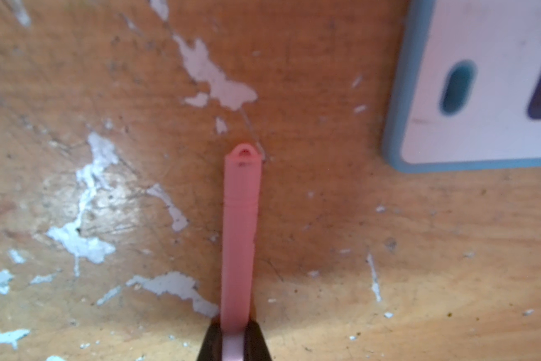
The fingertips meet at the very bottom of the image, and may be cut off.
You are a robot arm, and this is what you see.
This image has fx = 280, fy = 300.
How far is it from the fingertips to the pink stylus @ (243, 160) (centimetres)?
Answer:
It measures 6.2 centimetres.
